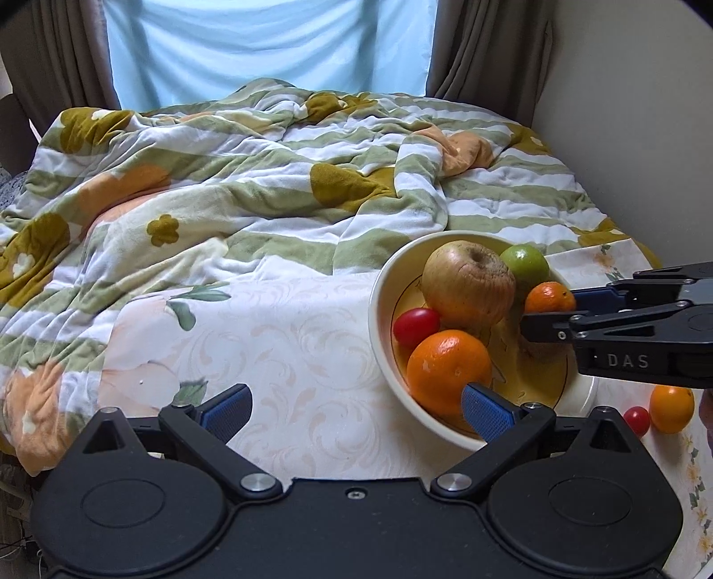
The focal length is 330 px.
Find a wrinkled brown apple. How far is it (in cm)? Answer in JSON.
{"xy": [466, 282], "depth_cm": 21.4}
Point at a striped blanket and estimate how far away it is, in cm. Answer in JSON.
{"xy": [273, 179], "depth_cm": 59.1}
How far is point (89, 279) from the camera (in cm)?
47.6
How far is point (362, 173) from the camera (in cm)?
68.3
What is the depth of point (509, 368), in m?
0.24
